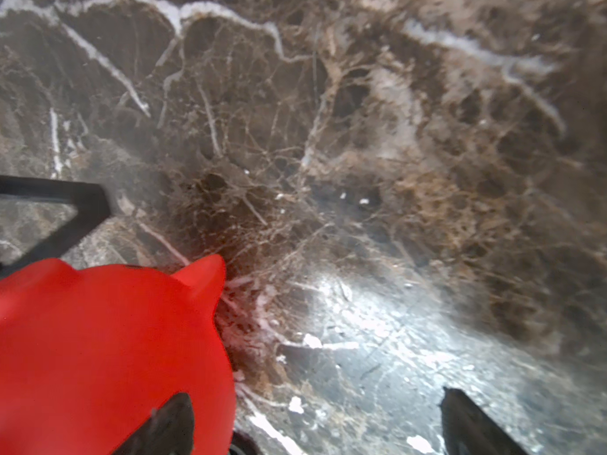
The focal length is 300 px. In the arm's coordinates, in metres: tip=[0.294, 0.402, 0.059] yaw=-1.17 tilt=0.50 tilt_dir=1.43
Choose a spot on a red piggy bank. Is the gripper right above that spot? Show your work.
Red piggy bank: pixel (77, 348)
Going straight down, the gripper lands at: (361, 336)
Offset right in the picture ≈ -0.075 m
Offset up in the picture ≈ 0.015 m (measured parallel to the ground, though from here the point appears below the landing spot)
Picture right, in the arm's axes = (cos(yaw), sin(yaw)) = (cos(-1.17), sin(-1.17)) = (0.390, -0.921)
Picture up, in the arm's axes = (-sin(yaw), cos(yaw)) = (0.921, 0.390)
Move = offset right · picture right + offset up · picture up = -0.075 · (0.390, -0.921) + 0.015 · (0.921, 0.390) = (-0.015, 0.075) m
Goal = tip + move = (0.294, 0.402) + (-0.015, 0.075) = (0.279, 0.477) m
Length of the move = √((-0.015)² + 0.075²) = 0.076 m
Lined up (within 0.02 m)? 0.076 ≥ 0.02, so no
